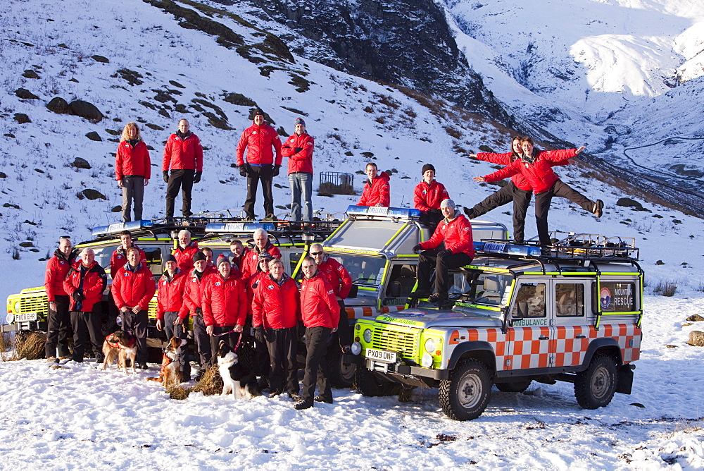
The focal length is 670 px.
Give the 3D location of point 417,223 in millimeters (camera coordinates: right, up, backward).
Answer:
(1089, 204, -11164)

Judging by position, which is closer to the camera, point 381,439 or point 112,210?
point 381,439

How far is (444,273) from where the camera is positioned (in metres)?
9.95

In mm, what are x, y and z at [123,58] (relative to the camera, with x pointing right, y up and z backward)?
(-13042, 10108, -38531)

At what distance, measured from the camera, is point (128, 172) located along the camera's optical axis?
14.0 m

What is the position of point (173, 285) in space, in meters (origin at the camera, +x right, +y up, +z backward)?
(-2.67, -0.74, -10.09)

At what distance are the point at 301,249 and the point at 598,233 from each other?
866 inches

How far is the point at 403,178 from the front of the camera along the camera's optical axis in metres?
32.4

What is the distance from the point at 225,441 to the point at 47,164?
65.7 feet

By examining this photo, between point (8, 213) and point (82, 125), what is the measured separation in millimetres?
9015

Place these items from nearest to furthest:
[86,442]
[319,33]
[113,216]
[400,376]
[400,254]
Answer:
[86,442]
[400,376]
[400,254]
[113,216]
[319,33]

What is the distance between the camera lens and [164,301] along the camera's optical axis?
10.2 meters

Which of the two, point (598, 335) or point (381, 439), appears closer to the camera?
point (381, 439)

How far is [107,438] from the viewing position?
24.4 feet

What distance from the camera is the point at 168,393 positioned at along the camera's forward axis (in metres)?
9.24

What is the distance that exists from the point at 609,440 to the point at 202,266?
5.88 meters

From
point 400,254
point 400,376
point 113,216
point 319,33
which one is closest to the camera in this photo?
point 400,376

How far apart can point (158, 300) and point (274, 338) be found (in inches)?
93.2

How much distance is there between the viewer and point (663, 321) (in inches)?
663

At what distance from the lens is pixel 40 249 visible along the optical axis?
18.5 meters

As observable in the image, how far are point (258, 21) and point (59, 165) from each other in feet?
164

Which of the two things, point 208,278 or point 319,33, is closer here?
point 208,278

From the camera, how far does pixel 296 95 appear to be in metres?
42.8
